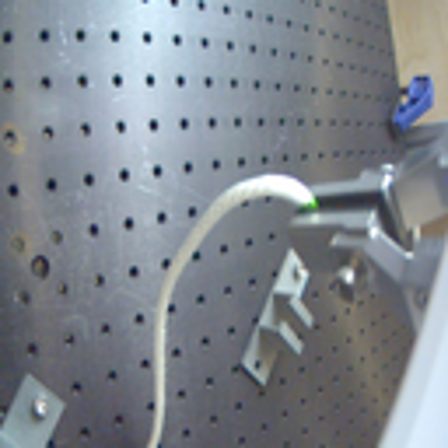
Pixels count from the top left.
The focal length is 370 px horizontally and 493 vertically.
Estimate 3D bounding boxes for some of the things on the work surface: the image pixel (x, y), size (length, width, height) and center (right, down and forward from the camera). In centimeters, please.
1. metal bracket: [274, 334], [8.8, 3.6, 2.8], [5.3, 6.1, 30.1] cm

